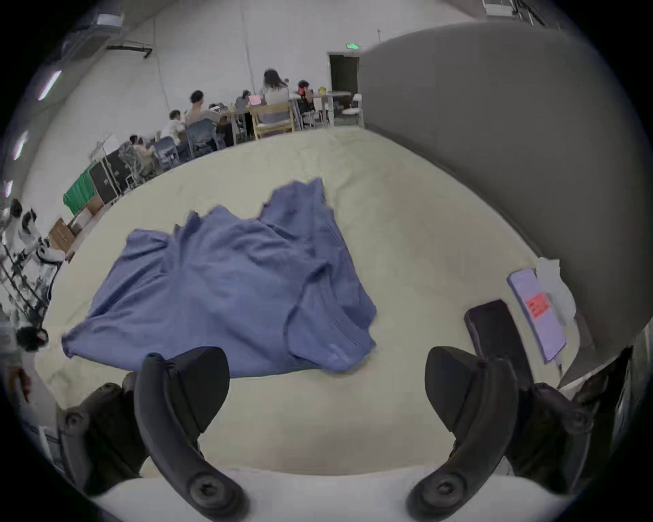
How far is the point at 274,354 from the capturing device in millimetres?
192

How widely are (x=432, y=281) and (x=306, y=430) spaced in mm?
251

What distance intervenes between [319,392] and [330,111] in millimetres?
3167

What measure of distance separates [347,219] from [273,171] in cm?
36.3

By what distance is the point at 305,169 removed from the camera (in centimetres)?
55.1

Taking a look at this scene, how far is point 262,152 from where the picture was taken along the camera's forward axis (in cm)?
77.9

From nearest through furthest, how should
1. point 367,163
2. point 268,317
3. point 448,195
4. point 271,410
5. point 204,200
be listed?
point 271,410 → point 268,317 → point 448,195 → point 204,200 → point 367,163

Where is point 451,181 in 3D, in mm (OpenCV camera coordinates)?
(373, -239, 470)

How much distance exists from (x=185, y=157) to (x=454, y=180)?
388.3 cm

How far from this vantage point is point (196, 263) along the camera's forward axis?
30.0 centimetres

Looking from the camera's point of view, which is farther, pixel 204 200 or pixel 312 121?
pixel 312 121

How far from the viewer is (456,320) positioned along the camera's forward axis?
0.698 feet

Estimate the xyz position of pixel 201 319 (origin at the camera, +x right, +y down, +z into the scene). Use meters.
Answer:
(-0.175, 0.082, 0.230)

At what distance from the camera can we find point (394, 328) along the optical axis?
21.8 centimetres

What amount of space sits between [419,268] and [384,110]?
2.889 ft

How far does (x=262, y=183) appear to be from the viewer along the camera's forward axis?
0.516m

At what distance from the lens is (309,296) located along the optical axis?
0.766ft

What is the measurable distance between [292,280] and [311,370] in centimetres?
11.6

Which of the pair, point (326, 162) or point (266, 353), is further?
point (326, 162)

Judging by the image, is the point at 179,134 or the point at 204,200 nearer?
the point at 204,200

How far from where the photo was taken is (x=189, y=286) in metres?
0.268

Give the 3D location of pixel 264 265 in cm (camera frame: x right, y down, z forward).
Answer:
(-9.3, 0.6, 28.1)

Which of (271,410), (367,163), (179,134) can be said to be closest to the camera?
(271,410)
